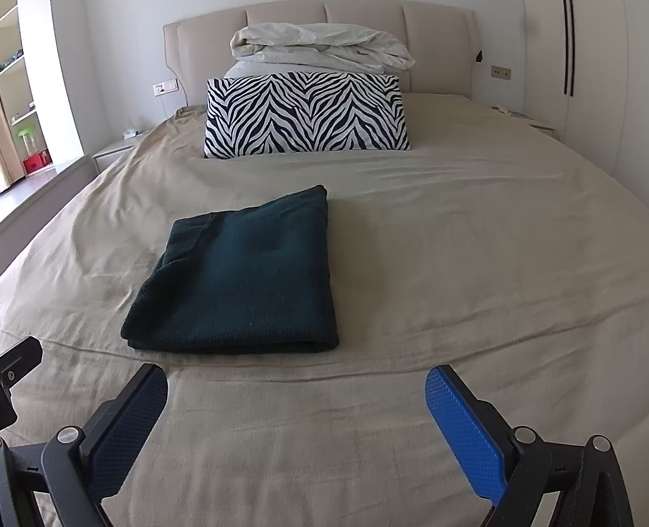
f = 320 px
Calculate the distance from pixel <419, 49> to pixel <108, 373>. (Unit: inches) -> 81.6 inches
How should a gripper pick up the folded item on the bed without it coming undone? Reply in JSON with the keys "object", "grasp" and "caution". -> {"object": "folded dark teal fabric item", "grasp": "slide under the folded stack and pinch all the layers together, or support it from both sides", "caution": "lift slowly and keep it level so the folds stay in place"}
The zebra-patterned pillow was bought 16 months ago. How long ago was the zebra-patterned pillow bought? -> 16 months ago
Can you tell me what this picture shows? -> Two gripper arms reach over a bed with a beige cover, on which lie a folded dark teal fabric item, a zebra-striped pillow and some pale bedding by a padded headboard.
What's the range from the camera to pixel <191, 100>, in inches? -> 65.3 inches
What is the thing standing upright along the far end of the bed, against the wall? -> It is a padded beige headboard.
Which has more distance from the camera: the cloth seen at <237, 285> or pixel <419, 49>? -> pixel <419, 49>
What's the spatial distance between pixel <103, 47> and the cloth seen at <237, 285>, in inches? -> 91.7 inches
